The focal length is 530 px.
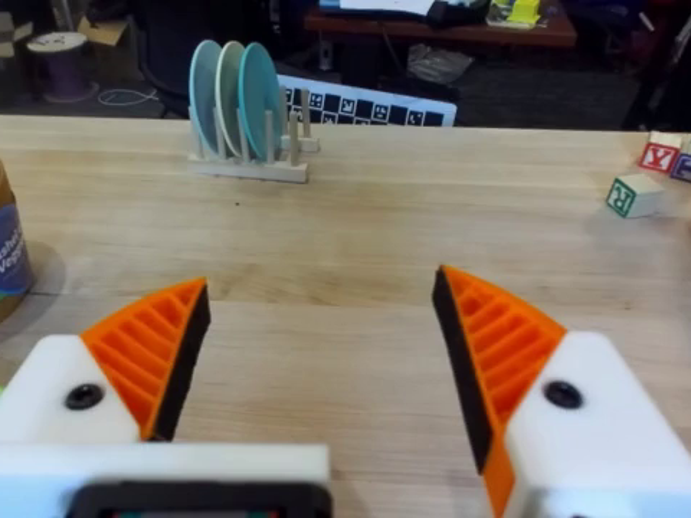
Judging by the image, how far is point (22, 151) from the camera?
56.5 centimetres

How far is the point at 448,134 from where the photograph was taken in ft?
2.083

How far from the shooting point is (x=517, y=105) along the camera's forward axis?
275.4cm

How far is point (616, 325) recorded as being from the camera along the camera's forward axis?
40.4 centimetres

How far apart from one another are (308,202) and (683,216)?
1.158 feet

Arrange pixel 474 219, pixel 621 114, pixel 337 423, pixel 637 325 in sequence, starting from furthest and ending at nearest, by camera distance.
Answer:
pixel 621 114, pixel 474 219, pixel 637 325, pixel 337 423

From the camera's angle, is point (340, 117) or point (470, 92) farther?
point (470, 92)

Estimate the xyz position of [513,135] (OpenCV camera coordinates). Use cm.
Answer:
(19.7, -14.6, 63.7)

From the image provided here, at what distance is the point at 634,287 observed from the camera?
438 millimetres

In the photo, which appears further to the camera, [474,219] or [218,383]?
[474,219]

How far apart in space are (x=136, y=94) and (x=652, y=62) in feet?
8.431

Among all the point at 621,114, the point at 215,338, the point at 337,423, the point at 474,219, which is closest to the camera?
the point at 337,423

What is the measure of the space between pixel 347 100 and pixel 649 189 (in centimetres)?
115.8

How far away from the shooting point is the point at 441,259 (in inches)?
17.87

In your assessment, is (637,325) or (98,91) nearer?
(637,325)

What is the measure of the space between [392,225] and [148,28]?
5.021 ft

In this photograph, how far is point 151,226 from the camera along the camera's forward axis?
46.9cm

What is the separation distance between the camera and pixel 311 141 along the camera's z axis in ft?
1.875

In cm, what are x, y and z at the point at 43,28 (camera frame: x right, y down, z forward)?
(-177.2, -136.1, 296.2)

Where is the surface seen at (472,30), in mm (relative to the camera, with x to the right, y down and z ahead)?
(311, -563, 1314)

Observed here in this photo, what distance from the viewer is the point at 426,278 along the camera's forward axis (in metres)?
0.434

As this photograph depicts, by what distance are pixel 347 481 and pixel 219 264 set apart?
8.28 inches

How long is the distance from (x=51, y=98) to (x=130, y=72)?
0.460 meters
